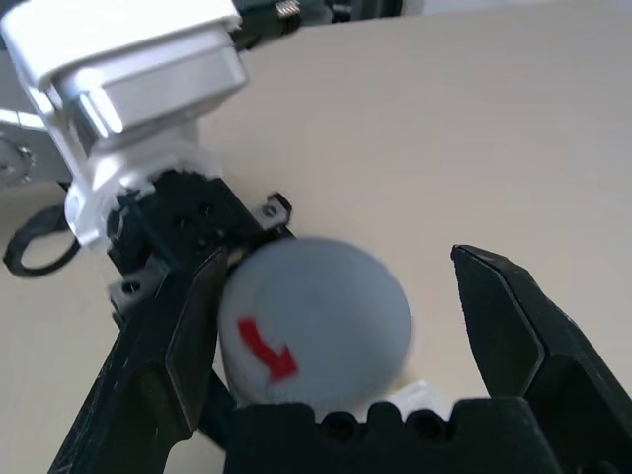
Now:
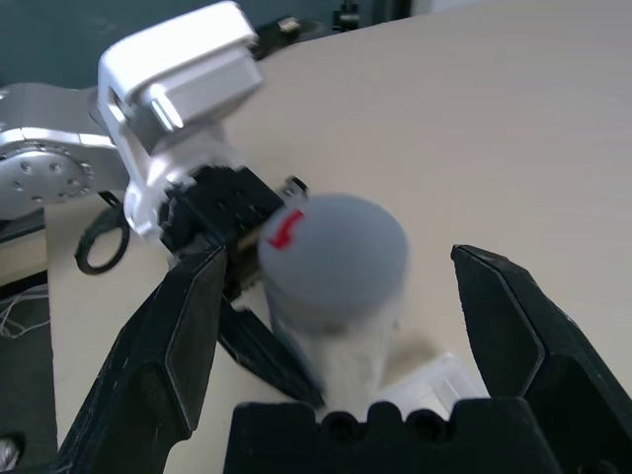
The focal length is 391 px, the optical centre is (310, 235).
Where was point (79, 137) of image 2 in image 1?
[18, 116]
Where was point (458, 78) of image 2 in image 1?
[453, 83]
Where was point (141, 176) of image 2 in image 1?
[85, 177]
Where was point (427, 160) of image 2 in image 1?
[414, 167]
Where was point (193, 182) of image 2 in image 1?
[151, 189]
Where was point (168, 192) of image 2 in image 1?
[120, 198]
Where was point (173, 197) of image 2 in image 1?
[126, 205]
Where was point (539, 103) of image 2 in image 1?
[531, 119]
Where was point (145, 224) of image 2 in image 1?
[91, 232]
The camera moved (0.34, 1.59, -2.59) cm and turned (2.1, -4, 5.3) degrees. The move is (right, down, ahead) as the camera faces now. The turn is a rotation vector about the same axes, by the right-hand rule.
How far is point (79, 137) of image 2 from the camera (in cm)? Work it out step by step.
Match in image 1: (18, 116)
Lens distortion: small
With the camera's turn undone = (18, 116) rotated by (-2.1, 4, -5.3) degrees = (52, 161)
Parallax in x = 52 - 79 = -27 px
Pixels from centre = 52 - 310 = -258 px
Depth = (focal length * move right - pixels from centre * move ahead) / parallax = (391 * 0.34 - (-258) * (-2.59)) / (-27) = (132.94 - 668.22) / (-27) = -535.28 / (-27) = 19.8 cm
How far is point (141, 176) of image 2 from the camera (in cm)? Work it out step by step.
Match in image 1: (85, 177)
Lens distortion: small
With the camera's turn undone = (85, 177) rotated by (-2.1, 4, -5.3) degrees = (117, 212)
Parallax in y = 212 - 176 = 36 px
Pixels from centre = 212 - 235 = -23 px
Depth = (focal length * move down - pixels from centre * move ahead) / parallax = (391 * 1.59 - (-23) * (-2.59)) / 36 = (621.69 - 59.57) / 36 = 562.12 / 36 = 15.6 cm
